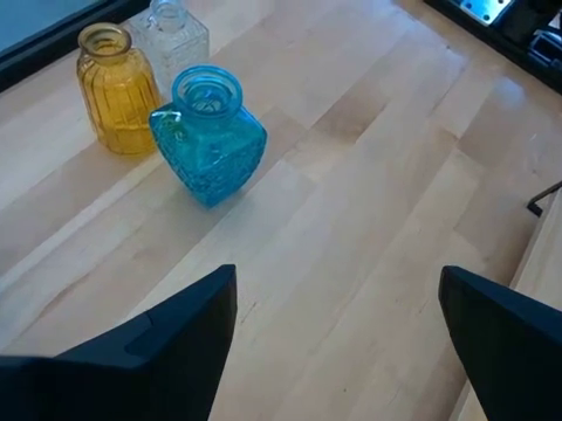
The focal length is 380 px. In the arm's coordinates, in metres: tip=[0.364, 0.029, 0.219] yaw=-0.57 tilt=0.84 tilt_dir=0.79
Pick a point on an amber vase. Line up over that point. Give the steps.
Amber vase: pixel (114, 68)
Going straight down, the gripper lands at: (252, 361)
Error right in the picture ≈ -0.128 m
Error up in the picture ≈ 0.194 m
Picture right, in the arm's axes = (cos(yaw), sin(yaw)) = (cos(-0.57), sin(-0.57)) = (0.842, -0.540)
Picture up, in the arm's axes = (-sin(yaw), cos(yaw)) = (0.540, 0.842)
Move = error right × picture right + error up × picture up = -0.128 × (0.842, -0.540) + 0.194 × (0.540, 0.842) = (-0.003, 0.232) m
New position = tip + move = (0.364, 0.029) + (-0.003, 0.232) = (0.361, 0.261) m
Distance to move = √((-0.003)² + 0.232²) = 0.232 m
Lined up already (within 0.02 m)? 0.232 ≥ 0.02, so no
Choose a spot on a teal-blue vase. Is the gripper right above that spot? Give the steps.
Teal-blue vase: pixel (210, 135)
Going straight down, the gripper lands at: (252, 361)
Error right in the picture ≈ -0.050 m
Error up in the picture ≈ 0.139 m
Picture right, in the arm's axes = (cos(yaw), sin(yaw)) = (cos(-0.57), sin(-0.57)) = (0.842, -0.540)
Picture up, in the arm's axes = (-sin(yaw), cos(yaw)) = (0.540, 0.842)
Move = error right × picture right + error up × picture up = -0.050 × (0.842, -0.540) + 0.139 × (0.540, 0.842) = (0.033, 0.144) m
New position = tip + move = (0.364, 0.029) + (0.033, 0.144) = (0.397, 0.173) m
Distance to move = √(0.033² + 0.144²) = 0.148 m
Lined up (within 0.02 m)? 0.148 ≥ 0.02, so no
